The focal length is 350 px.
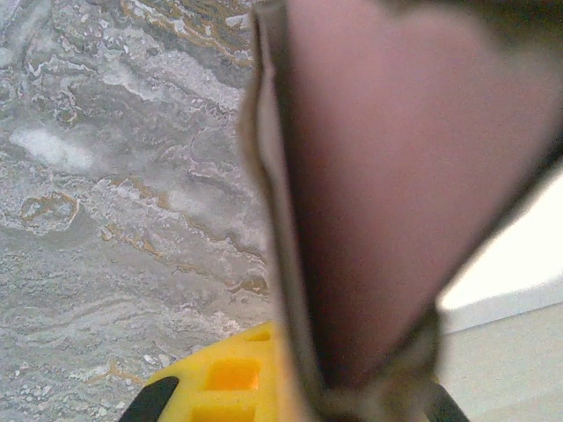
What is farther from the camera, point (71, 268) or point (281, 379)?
point (71, 268)

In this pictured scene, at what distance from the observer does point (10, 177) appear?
13.6 centimetres

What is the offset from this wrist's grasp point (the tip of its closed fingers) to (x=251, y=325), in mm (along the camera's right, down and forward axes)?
(-15, 11, 46)

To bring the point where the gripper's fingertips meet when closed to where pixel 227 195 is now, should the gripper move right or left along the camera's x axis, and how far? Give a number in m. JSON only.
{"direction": "left", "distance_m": 0.026}

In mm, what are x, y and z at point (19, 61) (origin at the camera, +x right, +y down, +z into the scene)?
(-110, -62, 141)

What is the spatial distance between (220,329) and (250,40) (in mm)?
124

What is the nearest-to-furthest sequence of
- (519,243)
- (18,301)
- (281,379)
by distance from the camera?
(281,379), (18,301), (519,243)

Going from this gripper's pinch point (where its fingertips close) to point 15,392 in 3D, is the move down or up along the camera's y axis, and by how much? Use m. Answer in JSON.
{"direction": "down", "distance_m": 0.033}

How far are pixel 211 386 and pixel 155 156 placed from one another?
0.10 meters

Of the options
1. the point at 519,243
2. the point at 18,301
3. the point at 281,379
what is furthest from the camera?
the point at 519,243

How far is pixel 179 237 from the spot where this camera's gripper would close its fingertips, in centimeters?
6.9

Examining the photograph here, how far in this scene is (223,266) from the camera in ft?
0.46

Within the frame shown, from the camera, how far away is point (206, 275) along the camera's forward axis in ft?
0.46

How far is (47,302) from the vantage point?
0.13 m

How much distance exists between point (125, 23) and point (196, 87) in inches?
1.64

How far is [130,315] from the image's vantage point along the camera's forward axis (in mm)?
135

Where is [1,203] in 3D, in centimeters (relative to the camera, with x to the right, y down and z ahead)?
(-11.3, -0.3, 13.5)

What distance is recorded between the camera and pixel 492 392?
0.15m

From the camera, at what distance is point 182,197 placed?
0.465ft

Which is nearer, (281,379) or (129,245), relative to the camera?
(281,379)

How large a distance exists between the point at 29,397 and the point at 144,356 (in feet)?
0.14

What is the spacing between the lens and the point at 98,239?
137 mm

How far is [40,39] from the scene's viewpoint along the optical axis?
0.468 ft

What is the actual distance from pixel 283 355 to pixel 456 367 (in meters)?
0.12

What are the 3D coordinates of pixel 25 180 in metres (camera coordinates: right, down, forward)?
(-0.104, -0.012, 0.137)

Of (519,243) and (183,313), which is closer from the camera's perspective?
(183,313)
